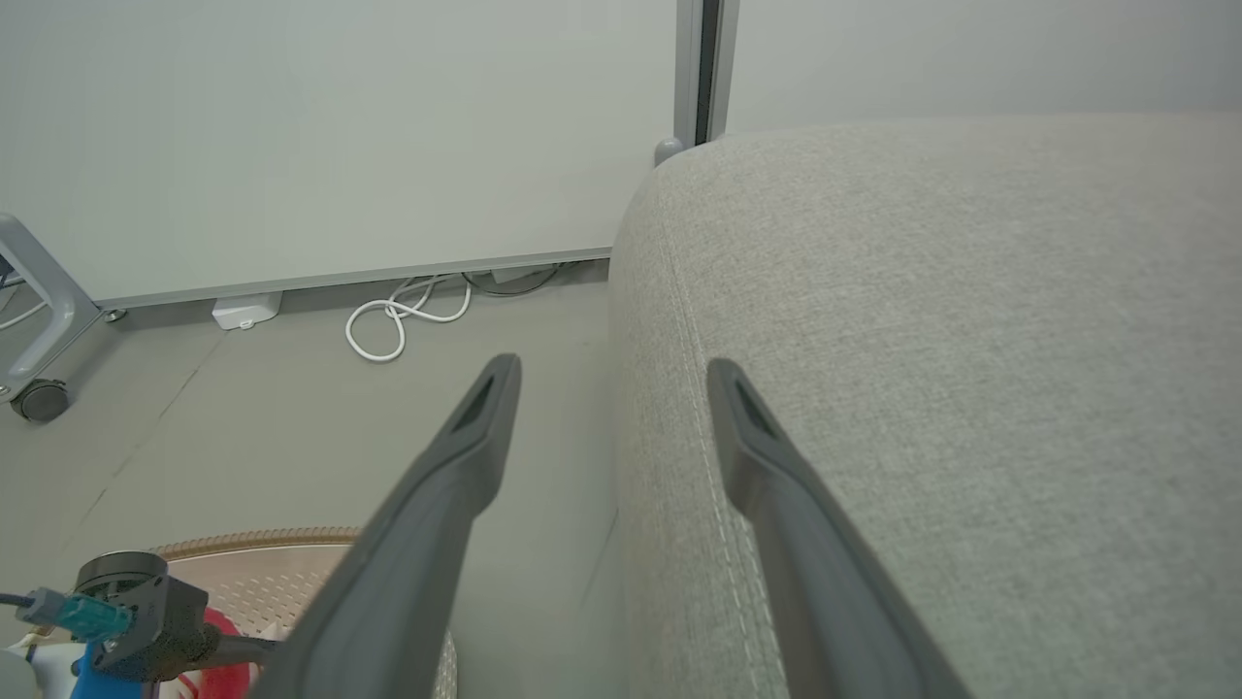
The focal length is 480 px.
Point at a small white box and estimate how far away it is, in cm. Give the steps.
Pixel: (246, 310)
Endpoints: (213, 315), (278, 308)
Span in pixels = sqrt((278 - 213)**2 + (315 - 308)**2) = 65 px
Physical span ~ 10.0 cm
Depth = focal length * physical span / span in pixels = 480 * 10.0 / 65 = 73.8 cm
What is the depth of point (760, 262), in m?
0.227
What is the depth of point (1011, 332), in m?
0.166
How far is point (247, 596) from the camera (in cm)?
37.0
